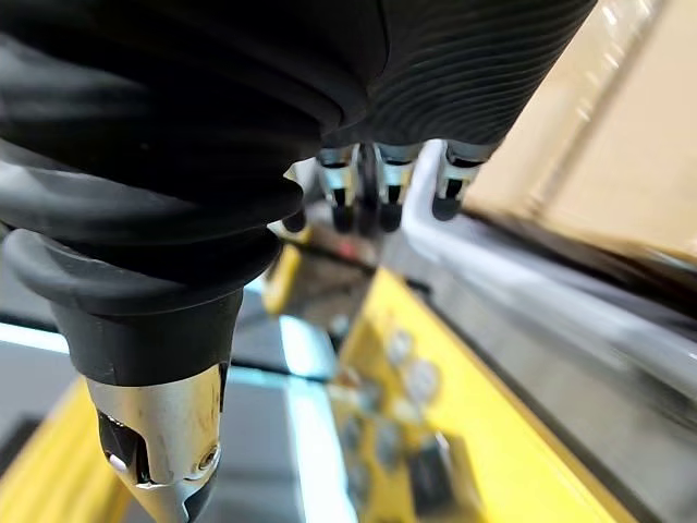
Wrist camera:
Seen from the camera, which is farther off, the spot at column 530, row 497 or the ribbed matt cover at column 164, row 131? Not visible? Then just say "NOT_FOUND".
The spot at column 530, row 497.
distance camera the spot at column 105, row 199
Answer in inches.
1.8 in.
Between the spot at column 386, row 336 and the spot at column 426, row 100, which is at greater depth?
The spot at column 386, row 336.
